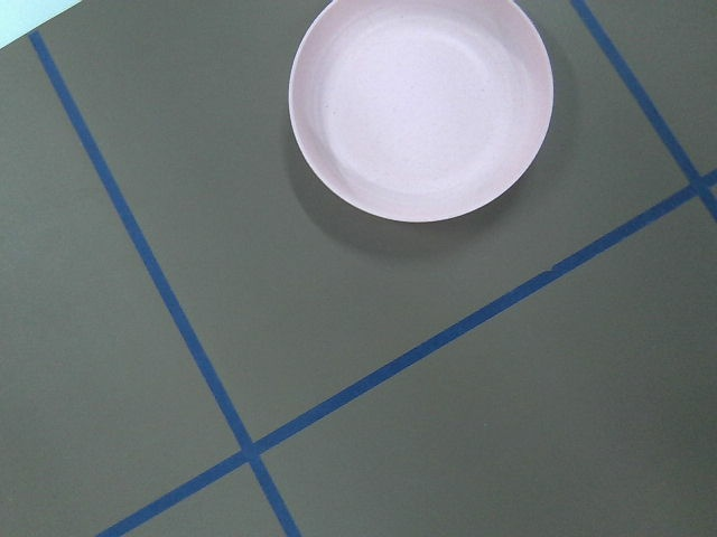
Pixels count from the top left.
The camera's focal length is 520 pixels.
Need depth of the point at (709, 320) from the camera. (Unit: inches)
15.6 inches or so.
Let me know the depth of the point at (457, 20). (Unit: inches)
16.5 inches, roughly.
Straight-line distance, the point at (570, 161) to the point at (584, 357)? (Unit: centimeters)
Around 15.4 centimeters.
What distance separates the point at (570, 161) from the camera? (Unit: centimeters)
Close to 41.2 centimeters.
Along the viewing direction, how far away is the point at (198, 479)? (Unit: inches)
15.9 inches from the camera.
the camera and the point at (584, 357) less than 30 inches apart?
Yes.
